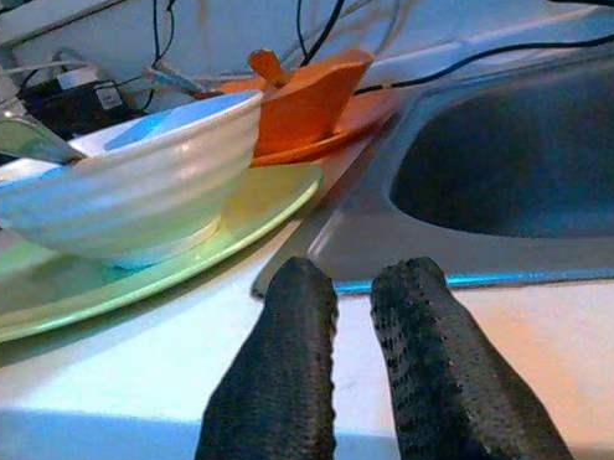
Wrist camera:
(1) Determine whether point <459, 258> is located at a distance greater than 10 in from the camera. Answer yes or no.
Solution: No.
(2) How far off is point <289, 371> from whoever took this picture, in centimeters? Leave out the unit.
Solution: 6.7
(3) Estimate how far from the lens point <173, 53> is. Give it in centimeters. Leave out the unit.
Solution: 68.7
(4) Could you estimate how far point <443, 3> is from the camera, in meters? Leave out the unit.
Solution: 0.550
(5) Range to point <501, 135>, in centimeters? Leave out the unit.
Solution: 47.9
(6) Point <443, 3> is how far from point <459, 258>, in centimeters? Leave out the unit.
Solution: 45.1
